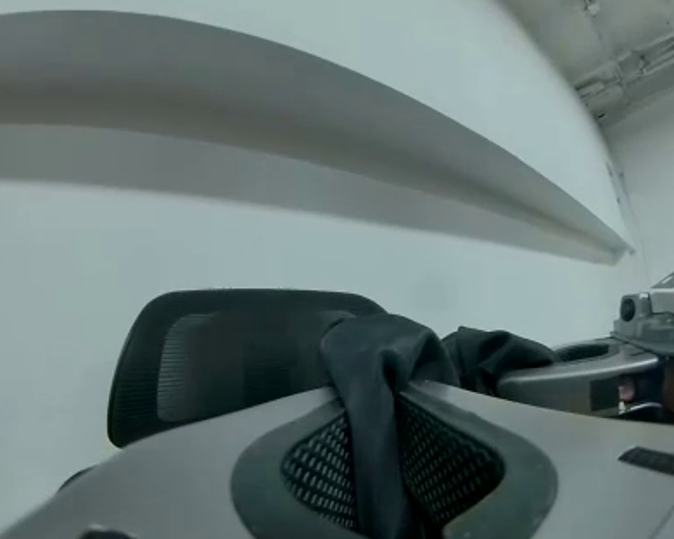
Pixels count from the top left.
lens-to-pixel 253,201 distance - 35.6 centimeters
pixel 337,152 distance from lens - 43.3 centimeters
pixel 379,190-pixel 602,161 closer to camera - pixel 379,190
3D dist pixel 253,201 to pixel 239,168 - 5.4 centimeters
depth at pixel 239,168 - 35.4 centimeters
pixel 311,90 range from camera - 31.7 centimeters
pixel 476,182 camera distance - 57.2 centimeters
